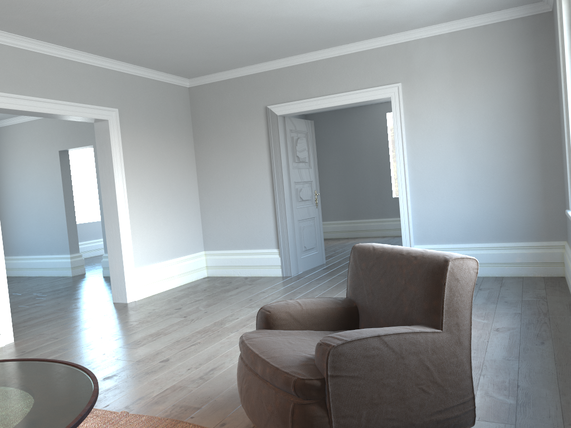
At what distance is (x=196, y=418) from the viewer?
254cm

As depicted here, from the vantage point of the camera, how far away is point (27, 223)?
8590 millimetres

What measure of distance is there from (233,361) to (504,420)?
68.7 inches

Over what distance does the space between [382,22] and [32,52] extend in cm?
344

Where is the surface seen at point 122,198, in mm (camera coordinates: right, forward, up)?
(-1847, 5620, 144)

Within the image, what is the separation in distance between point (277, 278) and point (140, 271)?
167 centimetres

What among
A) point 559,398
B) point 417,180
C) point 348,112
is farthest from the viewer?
point 348,112

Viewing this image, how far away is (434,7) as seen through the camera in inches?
187

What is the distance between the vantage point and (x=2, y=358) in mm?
3885

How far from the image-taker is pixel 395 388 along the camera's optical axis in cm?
193

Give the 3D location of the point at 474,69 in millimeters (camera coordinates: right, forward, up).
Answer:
(2006, 5239, 1493)

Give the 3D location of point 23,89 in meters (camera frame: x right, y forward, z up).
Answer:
(-2.44, 4.60, 1.13)

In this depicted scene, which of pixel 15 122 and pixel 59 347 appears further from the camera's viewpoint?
pixel 15 122

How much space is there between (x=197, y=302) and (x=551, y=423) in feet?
12.4

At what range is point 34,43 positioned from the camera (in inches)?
184

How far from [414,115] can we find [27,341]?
449 centimetres

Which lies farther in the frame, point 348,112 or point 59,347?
point 348,112

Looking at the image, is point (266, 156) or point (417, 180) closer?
point (417, 180)

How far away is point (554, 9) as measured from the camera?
465cm

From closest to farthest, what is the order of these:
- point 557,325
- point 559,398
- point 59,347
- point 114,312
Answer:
point 559,398 → point 557,325 → point 59,347 → point 114,312

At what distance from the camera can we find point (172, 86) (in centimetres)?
656

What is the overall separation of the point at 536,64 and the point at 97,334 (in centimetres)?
495

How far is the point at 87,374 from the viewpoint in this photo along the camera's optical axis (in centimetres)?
192
